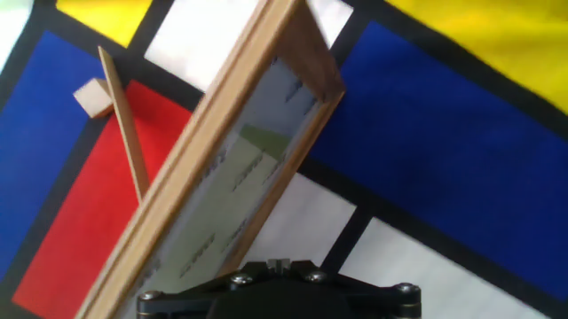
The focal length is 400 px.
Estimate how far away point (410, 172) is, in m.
0.426
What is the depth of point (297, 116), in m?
0.325
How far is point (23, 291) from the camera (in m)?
0.429
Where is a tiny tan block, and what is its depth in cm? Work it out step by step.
Location: (91, 96)
Opposite edges: (86, 84), (108, 113)
Size in the image = √((108 - 86)² + (113 - 84)²) = 36 px
Real size ≈ 3.4 cm
Distance = focal length · real size / size in the image = 400 · 3.4 / 36 = 37.8 cm
